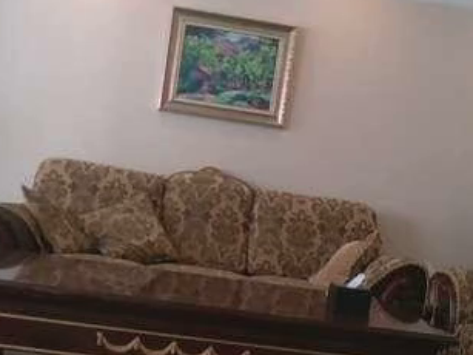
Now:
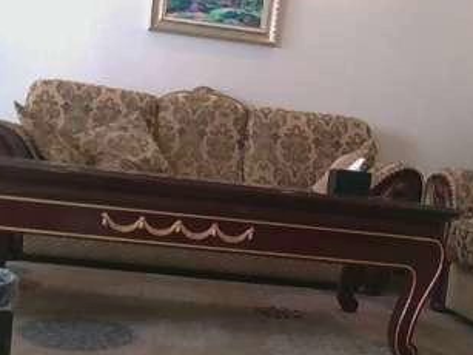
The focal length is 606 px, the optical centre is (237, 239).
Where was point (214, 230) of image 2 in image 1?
[210, 353]
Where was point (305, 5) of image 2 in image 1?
[314, 89]
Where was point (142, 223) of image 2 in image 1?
[137, 343]
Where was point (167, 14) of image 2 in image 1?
[177, 95]
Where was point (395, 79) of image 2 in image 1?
[402, 163]
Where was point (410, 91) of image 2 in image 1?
[417, 176]
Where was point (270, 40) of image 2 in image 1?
[278, 123]
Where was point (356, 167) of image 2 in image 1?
[356, 285]
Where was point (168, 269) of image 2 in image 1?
out of view
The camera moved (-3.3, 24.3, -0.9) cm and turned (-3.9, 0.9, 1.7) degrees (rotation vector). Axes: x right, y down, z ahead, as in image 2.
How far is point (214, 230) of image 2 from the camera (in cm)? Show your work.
Same point in image 1: (210, 353)
Lens distortion: small
With the camera's turn undone = (210, 353) rotated by (3.9, -0.9, -1.7) degrees = (204, 312)
Shift in y = 312 − 230 = 82 px
Pixels from centre = 312 − 239 = 73 px
Depth = (focal length × move down − pixels from centre × move ahead) ÷ shift = (606 × 24.3 − 73 × (-0.9)) ÷ 82 = (14725.8 − (-65.7)) ÷ 82 = 14791.5 ÷ 82 = 180.4 cm
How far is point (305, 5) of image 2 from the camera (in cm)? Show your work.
Same point in image 1: (314, 89)
Lens distortion: small
With the camera's turn undone = (314, 89) rotated by (3.9, -0.9, -1.7) degrees = (301, 43)
Shift in y = 43 − 5 = 38 px
Pixels from centre = 43 − 239 = -196 px
Depth = (focal length × move down − pixels from centre × move ahead) ÷ shift = (606 × 24.3 − (-196) × (-0.9)) ÷ 38 = (14725.8 − 176.4) ÷ 38 = 14549.4 ÷ 38 = 382.9 cm
